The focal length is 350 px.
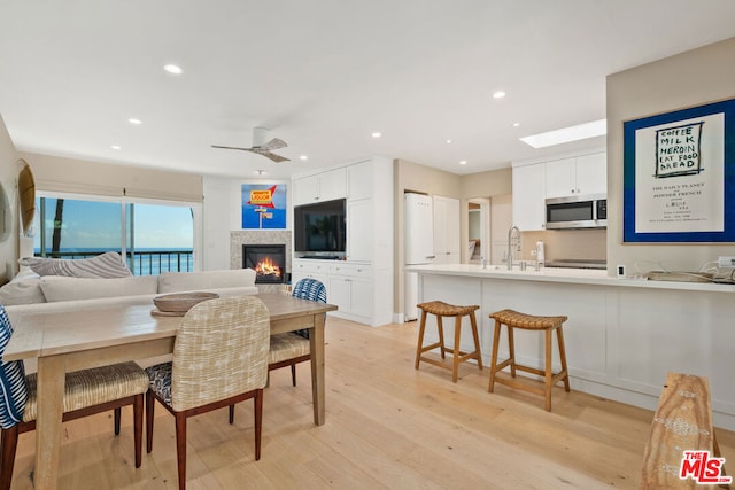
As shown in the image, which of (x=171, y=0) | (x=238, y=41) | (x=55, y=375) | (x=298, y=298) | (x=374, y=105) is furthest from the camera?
(x=374, y=105)

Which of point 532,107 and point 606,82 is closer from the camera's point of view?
point 606,82

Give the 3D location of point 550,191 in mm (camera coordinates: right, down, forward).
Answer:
(2590, -763, 5000)

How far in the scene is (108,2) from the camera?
1.86 m

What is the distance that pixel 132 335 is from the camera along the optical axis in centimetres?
157

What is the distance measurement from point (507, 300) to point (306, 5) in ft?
8.79

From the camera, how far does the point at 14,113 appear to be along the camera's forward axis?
11.2ft

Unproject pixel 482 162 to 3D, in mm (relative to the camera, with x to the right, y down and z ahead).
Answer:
(1769, -1268, 5422)

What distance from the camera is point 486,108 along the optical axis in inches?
128

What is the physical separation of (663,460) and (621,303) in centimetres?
157

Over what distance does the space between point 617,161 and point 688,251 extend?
777mm

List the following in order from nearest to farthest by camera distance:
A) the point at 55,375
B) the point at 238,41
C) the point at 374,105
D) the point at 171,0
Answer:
the point at 55,375 < the point at 171,0 < the point at 238,41 < the point at 374,105

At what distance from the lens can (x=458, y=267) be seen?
3629mm

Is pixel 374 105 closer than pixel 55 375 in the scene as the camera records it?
No

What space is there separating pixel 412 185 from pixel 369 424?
3852mm

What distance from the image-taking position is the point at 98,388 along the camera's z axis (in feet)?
5.34

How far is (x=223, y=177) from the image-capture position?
673 centimetres

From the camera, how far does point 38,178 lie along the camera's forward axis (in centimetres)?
502

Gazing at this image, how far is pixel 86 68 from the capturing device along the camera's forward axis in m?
2.54

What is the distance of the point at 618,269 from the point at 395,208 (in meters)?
3.08

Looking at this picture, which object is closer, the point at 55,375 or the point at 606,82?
the point at 55,375

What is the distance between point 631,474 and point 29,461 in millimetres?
3081

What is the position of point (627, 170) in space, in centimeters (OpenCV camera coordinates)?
(190, -55, 258)
